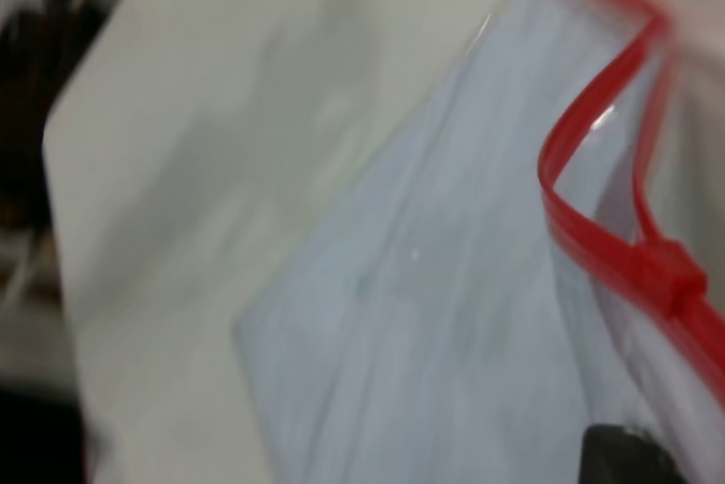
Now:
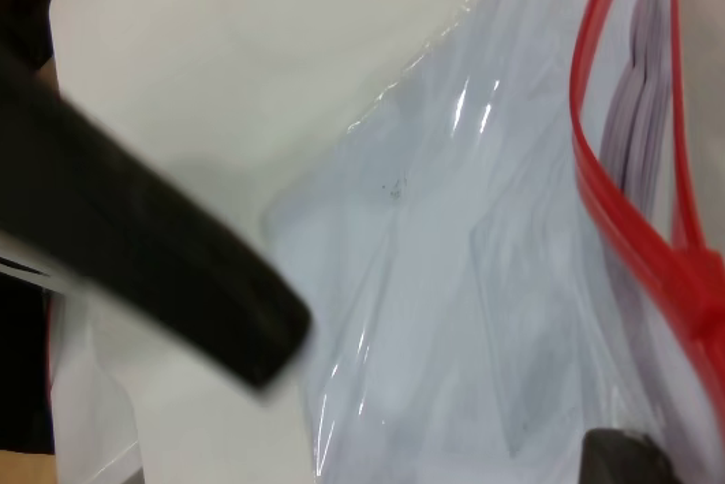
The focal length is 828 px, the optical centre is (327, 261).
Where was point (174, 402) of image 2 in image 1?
[146, 443]
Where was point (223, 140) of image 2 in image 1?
[178, 202]
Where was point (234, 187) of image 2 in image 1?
[188, 240]
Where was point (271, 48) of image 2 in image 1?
[212, 115]
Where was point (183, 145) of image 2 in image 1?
[148, 215]
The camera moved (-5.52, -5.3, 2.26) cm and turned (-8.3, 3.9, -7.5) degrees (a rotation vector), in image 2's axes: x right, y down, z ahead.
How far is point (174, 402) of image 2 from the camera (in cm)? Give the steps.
Match in image 1: (146, 443)
Lens distortion: small
Without the rotation = (146, 443) rotated by (8.3, -3.9, 7.5) degrees = (76, 294)
Parallax in y = 294 - 402 = -108 px
Pixels from centre = 294 - 261 = 33 px
Depth = (focal length * move down - pixels from centre * move ahead) / parallax = (828 * (-5.3) - 33 * 2.26) / (-108) = (-4388.4 - 74.58) / (-108) = -4462.98 / (-108) = 41.3 cm
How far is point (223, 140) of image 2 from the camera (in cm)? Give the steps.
Match in image 1: (178, 202)
Lens distortion: small
Without the rotation = (178, 202) rotated by (8.3, -3.9, 7.5) degrees = (132, 54)
Parallax in x = 132 - 223 = -91 px
Pixels from centre = 132 - 327 = -195 px
Depth = (focal length * move right - pixels from centre * move ahead) / parallax = (828 * (-5.52) - (-195) * 2.26) / (-91) = (-4570.56 - (-440.7)) / (-91) = -4129.86 / (-91) = 45.4 cm
